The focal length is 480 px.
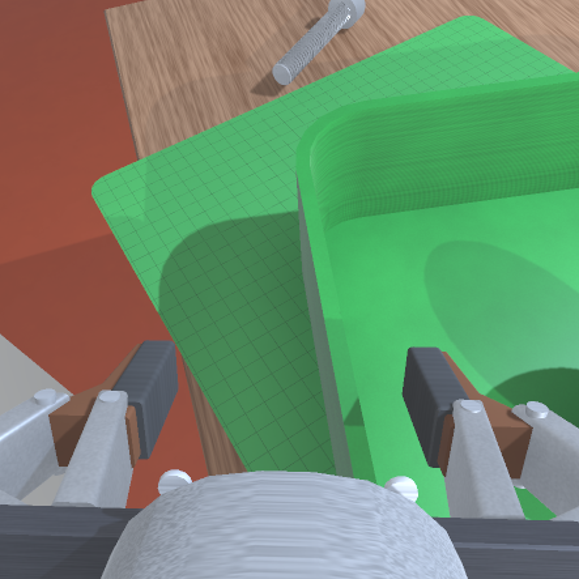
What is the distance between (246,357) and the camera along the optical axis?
0.23 metres

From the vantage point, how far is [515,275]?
0.25m

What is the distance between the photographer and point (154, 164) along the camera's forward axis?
31.4cm

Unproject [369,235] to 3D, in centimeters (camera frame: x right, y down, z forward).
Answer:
(4.4, -2.9, 26.7)

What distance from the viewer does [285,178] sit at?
30.0 cm

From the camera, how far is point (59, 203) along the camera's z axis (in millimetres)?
1308

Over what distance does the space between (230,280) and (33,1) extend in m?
2.25

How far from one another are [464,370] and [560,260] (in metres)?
0.09

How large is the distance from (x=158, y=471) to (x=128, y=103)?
737mm

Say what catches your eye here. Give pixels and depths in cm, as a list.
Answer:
- bolt (311,43): 34.6 cm

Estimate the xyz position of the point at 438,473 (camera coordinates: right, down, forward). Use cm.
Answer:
(6.1, 7.6, 19.6)

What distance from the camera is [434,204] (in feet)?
0.90

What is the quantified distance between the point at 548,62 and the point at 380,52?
0.12m

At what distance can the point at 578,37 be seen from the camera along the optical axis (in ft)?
1.20

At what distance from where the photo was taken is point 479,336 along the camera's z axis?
0.752ft
